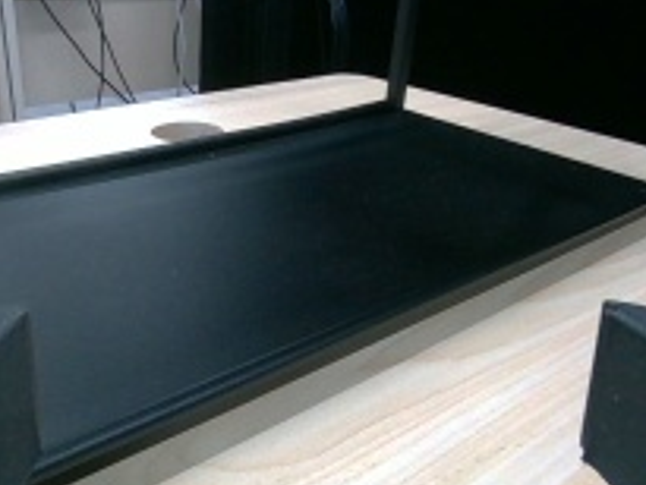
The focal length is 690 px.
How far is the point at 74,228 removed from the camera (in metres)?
0.248

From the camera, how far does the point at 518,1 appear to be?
79.7cm

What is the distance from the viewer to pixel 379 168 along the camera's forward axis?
13.33 inches

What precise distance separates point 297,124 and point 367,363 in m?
0.212

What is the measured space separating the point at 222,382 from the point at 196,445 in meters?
0.017

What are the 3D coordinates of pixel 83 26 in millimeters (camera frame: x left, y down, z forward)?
(546, -490, 1542)

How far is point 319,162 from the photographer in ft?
1.119

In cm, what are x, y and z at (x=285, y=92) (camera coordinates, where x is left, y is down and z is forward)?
(2.9, -11.0, 51.4)

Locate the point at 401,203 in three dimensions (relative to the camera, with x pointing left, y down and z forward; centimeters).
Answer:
(-3.3, -1.6, 29.9)

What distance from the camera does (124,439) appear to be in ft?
0.469

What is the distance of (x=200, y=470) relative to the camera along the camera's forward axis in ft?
0.485

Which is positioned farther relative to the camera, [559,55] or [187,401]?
[559,55]

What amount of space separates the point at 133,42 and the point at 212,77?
0.208 m

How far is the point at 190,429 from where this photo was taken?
0.160m

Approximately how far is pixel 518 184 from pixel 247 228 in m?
0.143

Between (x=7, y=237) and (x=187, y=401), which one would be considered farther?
(x=7, y=237)

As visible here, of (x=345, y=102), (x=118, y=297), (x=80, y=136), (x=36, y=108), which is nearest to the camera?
(x=118, y=297)

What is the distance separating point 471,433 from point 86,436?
0.092 metres

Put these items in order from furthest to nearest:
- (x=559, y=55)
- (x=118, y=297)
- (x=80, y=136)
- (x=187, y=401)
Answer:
(x=559, y=55) → (x=80, y=136) → (x=118, y=297) → (x=187, y=401)

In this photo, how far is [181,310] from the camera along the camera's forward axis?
0.660ft

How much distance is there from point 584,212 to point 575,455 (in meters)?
0.161

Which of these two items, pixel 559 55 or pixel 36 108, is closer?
pixel 559 55

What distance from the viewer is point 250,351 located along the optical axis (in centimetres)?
18.4
